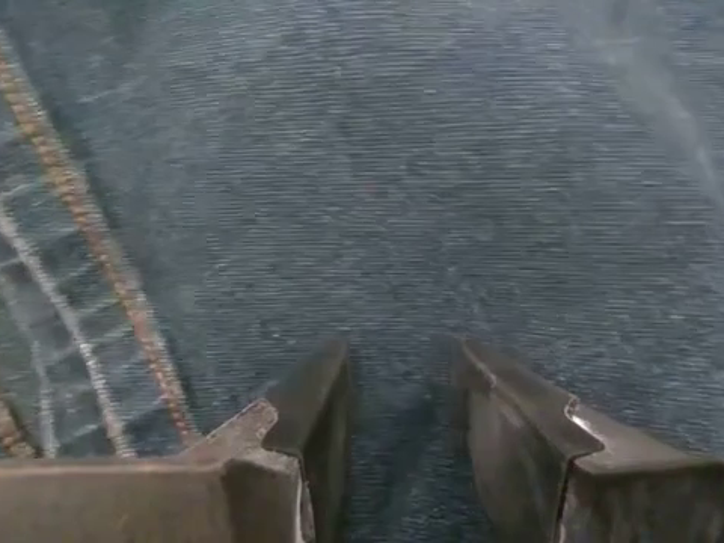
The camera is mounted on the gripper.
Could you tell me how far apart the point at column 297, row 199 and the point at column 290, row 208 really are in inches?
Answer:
0.1 inches.
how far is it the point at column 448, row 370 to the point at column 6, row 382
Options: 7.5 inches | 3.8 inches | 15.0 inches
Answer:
3.8 inches
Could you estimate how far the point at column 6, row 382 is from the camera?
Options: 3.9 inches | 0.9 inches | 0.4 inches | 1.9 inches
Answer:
3.9 inches
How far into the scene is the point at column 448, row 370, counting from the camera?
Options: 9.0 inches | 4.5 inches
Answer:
4.5 inches
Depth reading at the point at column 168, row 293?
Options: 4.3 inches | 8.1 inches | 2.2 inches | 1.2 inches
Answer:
4.3 inches
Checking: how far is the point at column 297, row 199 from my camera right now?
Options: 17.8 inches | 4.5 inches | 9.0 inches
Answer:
4.5 inches
